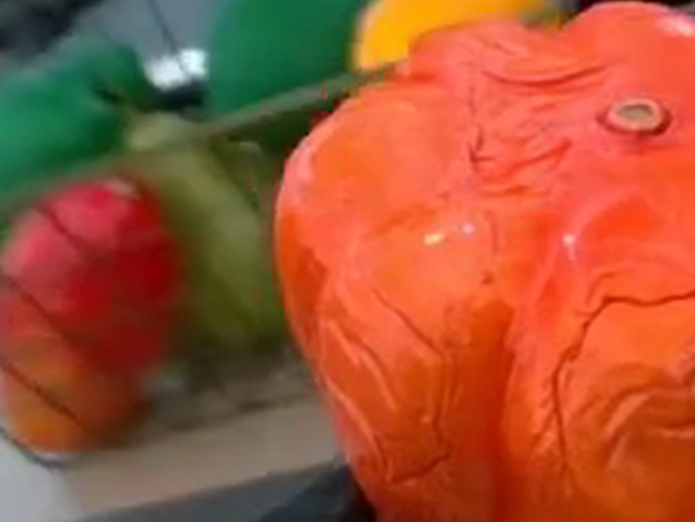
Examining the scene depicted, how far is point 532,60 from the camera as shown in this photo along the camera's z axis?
0.341ft

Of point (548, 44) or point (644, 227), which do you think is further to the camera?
point (548, 44)

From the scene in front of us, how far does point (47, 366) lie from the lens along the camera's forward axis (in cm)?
37.9

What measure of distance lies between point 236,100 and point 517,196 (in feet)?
0.986

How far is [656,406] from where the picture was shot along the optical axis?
0.076 m

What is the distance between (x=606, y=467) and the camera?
76mm

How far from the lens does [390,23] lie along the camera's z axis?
31.1cm

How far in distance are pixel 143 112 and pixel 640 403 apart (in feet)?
1.220

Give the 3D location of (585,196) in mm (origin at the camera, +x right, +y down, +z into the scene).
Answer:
(21, -6, 87)

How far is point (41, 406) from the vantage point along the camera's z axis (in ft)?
1.287

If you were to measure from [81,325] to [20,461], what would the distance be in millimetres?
101

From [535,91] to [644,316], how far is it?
0.101ft

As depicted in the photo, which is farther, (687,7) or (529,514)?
(687,7)

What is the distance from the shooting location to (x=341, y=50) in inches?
14.64

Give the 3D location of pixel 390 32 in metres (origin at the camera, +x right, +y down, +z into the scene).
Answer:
(0.014, -0.068, 0.309)

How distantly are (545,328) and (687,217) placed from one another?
0.016m

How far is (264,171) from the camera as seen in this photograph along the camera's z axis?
0.396 m

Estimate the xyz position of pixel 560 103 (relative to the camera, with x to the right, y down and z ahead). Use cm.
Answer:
(2.1, -1.5, 9.8)

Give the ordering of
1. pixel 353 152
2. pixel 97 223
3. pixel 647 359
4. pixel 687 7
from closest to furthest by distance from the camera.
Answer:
pixel 647 359
pixel 353 152
pixel 97 223
pixel 687 7

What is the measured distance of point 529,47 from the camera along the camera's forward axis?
0.346ft

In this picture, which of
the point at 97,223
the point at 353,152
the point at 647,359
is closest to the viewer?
the point at 647,359
